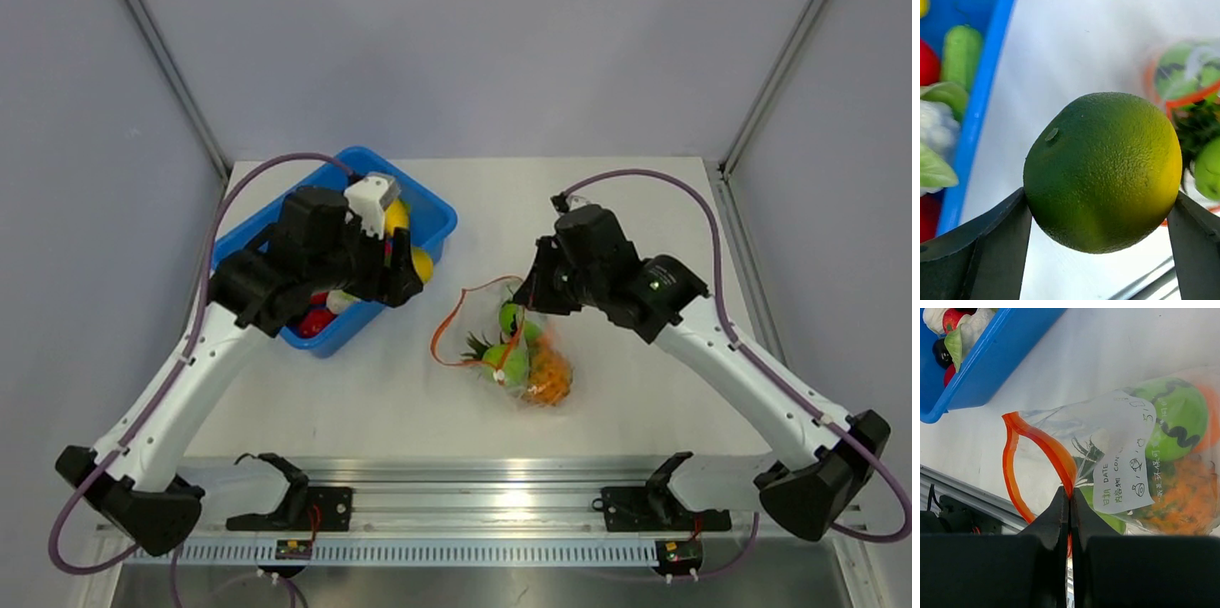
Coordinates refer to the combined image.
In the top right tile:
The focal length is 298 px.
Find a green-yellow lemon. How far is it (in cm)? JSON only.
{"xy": [1103, 170], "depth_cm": 10.8}
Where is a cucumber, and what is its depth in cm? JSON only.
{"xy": [961, 52], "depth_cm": 35.2}
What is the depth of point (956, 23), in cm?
39.4
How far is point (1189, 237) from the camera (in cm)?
10.7
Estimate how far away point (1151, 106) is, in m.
0.127
